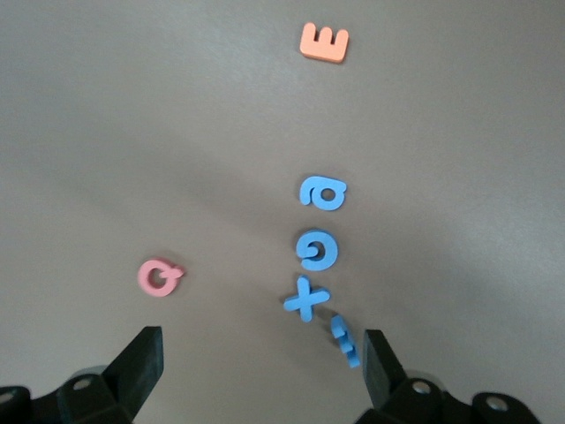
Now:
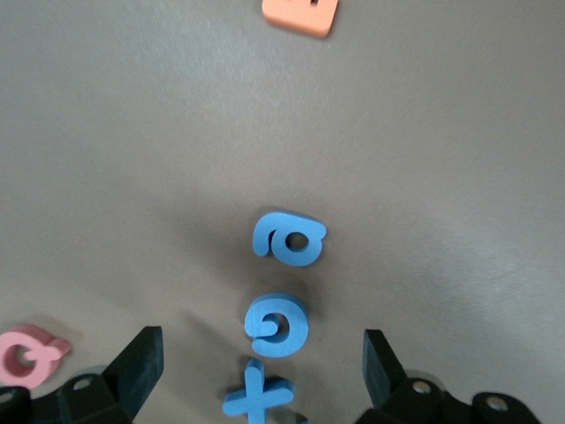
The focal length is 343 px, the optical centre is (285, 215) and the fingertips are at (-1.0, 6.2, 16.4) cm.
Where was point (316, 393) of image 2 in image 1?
[346, 297]
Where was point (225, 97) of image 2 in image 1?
[278, 105]
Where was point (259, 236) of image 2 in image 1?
[303, 192]
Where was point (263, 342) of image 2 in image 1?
[308, 261]
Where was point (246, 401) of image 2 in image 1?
[299, 300]
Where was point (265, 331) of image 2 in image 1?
[310, 254]
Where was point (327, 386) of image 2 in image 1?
[352, 291]
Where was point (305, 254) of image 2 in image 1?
[333, 202]
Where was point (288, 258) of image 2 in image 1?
[322, 205]
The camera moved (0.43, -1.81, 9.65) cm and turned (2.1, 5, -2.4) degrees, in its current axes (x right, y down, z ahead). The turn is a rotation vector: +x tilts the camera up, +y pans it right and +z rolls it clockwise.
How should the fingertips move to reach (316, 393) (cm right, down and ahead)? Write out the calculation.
Match in image 1: (346, 297)
Lens distortion: small
Without the rotation = (346, 297) rotated by (-2.1, -5, 2.4) degrees = (312, 311)
Shift in y = 311 − 393 = -82 px
Pixels from centre = 311 − 215 = 96 px
Depth = (focal length × move down − pixels from centre × move ahead) / shift = (343 × (-1.81) − 96 × 9.65) / (-82) = (-620.83 − 926.4) / (-82) = -1547.23 / (-82) = 18.9 cm
Right of the camera = (x − centre x) × depth / focal length = (316 − 285) × 18.9 / 343 = 1.7 cm
Down from the camera = (y − centre y) × depth / focal length = (393 − 215) × 18.9 / 343 = 9.8 cm
From the fingertips = (right, down, depth) − fingertips = (1.7, 9.8, 18.9) − (-1.0, 6.2, 16.4) = (2.7, 3.6, 2.5) cm
Is that point where the fingertips would close? no
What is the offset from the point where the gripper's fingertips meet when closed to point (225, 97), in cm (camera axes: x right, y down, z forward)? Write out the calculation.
Match in image 1: (278, 105)
Lens distortion: small
Without the rotation = (278, 105) rotated by (-2.1, -5, 2.4) degrees = (253, 117)
Shift in x = 253 − 225 = 28 px
Pixels from centre = 253 − 285 = -32 px
Depth = (focal length × move right − pixels from centre × move ahead) / shift = (343 × 0.43 − (-32) × 9.65) / 28 = (147.49 − (-308.8)) / 28 = 456.29 / 28 = 16.3 cm
Right of the camera = (x − centre x) × depth / focal length = (225 − 285) × 16.3 / 343 = -2.9 cm
Down from the camera = (y − centre y) × depth / focal length = (97 − 215) × 16.3 / 343 = -5.6 cm
From the fingertips = (right, down, depth) − fingertips = (-2.9, -5.6, 16.3) − (-1.0, 6.2, 16.4) = (-1.9, -11.8, -0.1) cm
Is that point where the fingertips would close? no
